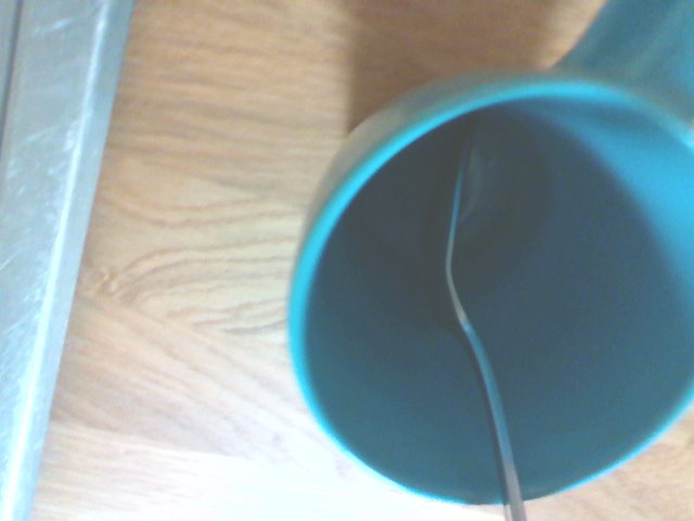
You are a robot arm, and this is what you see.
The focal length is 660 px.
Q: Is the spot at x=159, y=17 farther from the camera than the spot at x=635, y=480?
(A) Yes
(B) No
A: B
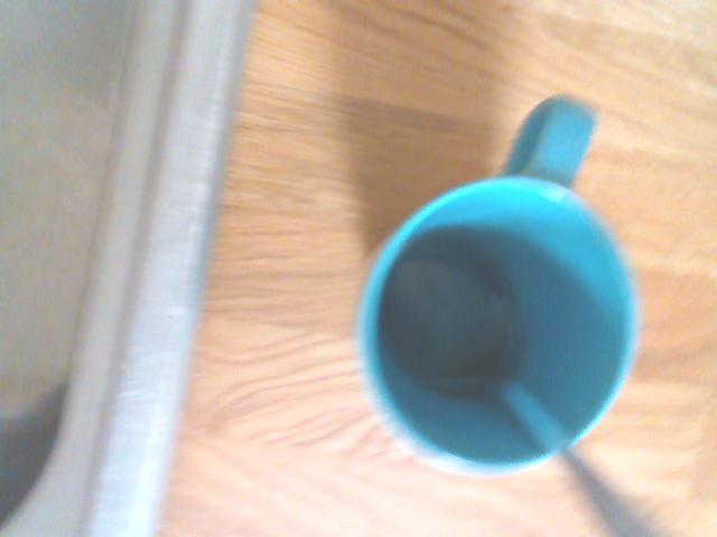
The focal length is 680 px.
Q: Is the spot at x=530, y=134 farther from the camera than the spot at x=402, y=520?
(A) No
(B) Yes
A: A
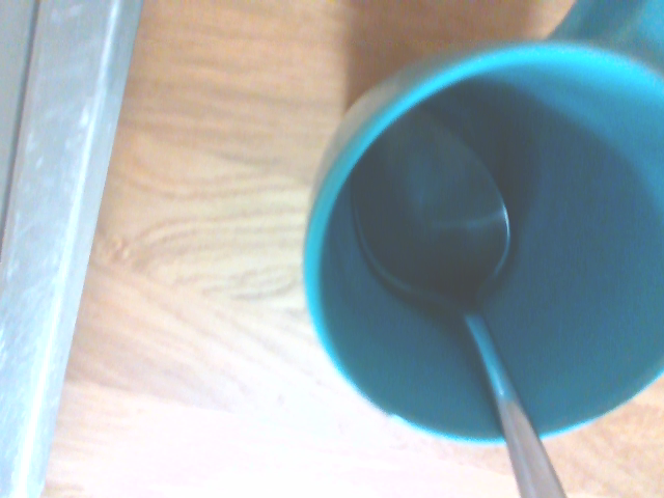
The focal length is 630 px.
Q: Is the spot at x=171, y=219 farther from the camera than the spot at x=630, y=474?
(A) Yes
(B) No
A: B
